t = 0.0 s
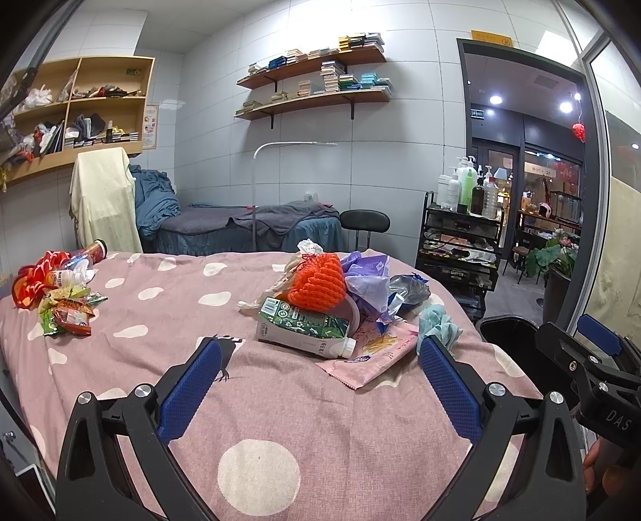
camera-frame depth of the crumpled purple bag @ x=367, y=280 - 309 millimetres.
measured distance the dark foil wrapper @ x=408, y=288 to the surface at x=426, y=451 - 273 millimetres.
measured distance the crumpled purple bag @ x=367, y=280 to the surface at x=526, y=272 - 3918 millimetres.
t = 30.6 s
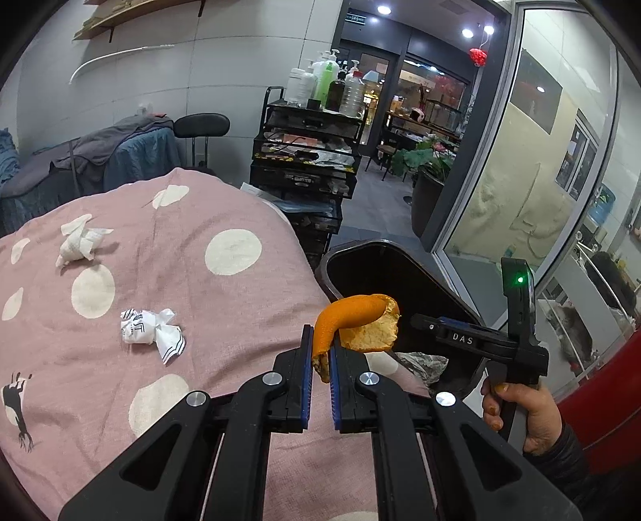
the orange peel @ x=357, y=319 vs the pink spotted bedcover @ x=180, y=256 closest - The orange peel.
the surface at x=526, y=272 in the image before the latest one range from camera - 2775 millimetres.
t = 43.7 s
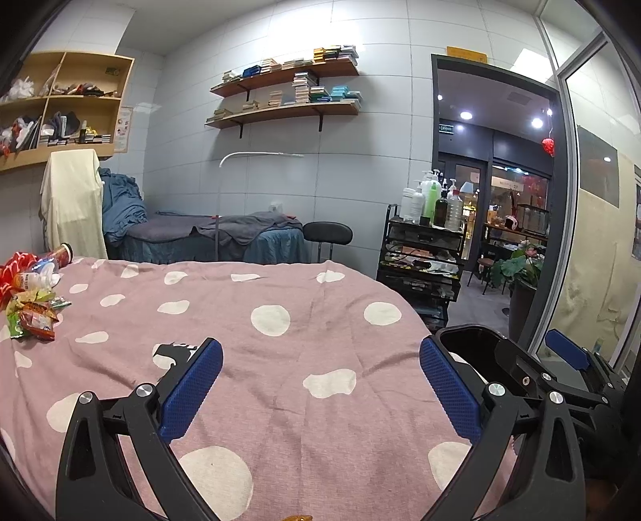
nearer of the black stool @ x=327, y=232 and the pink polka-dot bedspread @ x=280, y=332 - The pink polka-dot bedspread.
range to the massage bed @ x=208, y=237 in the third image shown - 1050 millimetres.
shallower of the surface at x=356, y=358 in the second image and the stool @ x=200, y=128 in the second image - The surface at x=356, y=358 in the second image.
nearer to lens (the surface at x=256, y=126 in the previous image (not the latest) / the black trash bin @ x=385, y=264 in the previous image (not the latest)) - The black trash bin @ x=385, y=264 in the previous image (not the latest).
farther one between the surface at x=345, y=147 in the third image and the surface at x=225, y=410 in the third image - The surface at x=345, y=147 in the third image.
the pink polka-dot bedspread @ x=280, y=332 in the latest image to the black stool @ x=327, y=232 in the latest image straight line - 1147 millimetres.
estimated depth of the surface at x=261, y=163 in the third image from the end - 1842 millimetres.
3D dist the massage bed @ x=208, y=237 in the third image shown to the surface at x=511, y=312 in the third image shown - 2429 millimetres.
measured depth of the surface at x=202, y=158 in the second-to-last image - 1127 millimetres.
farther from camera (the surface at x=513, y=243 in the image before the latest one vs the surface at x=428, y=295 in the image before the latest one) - The surface at x=513, y=243 in the image before the latest one.
